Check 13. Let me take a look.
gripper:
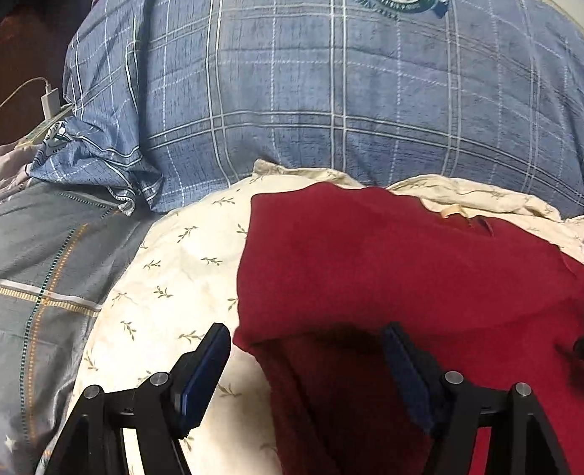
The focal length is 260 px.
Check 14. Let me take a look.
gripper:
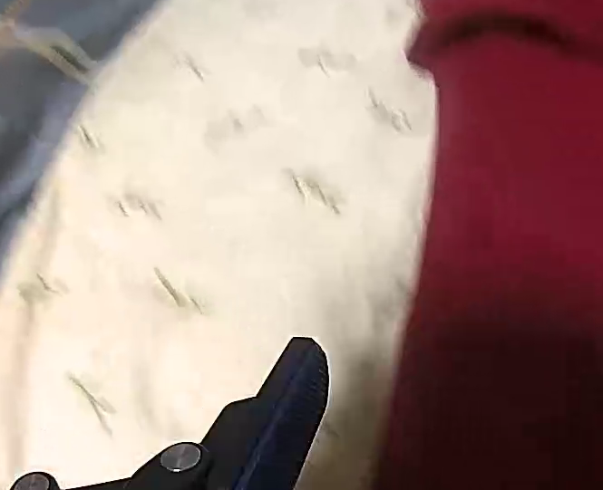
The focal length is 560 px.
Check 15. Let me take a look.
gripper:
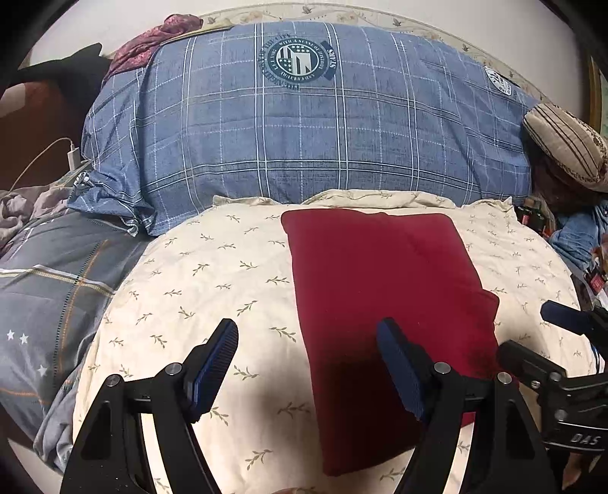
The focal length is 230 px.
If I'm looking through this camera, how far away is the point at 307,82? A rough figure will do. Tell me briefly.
0.30 m.
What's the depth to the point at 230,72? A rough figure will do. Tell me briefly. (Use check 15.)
Roughly 0.27 m from the viewpoint.
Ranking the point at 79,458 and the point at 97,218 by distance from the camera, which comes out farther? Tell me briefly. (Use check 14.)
Farther: the point at 97,218
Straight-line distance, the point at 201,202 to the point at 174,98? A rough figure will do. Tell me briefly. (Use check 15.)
0.19 m or so.
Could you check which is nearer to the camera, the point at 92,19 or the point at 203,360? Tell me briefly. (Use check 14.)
Looks like the point at 203,360.
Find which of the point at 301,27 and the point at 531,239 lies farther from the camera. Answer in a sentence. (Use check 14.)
The point at 301,27 is deeper.
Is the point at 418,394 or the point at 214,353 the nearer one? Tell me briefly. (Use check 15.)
The point at 418,394, it seems.
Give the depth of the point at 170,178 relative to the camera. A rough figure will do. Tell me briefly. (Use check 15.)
About 0.31 m.
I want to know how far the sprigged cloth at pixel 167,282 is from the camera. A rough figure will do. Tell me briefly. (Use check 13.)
Roughly 0.20 m from the viewpoint.
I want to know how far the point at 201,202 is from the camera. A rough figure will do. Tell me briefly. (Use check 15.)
Depth: 0.32 m.
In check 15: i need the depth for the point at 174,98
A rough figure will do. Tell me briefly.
0.27 m.
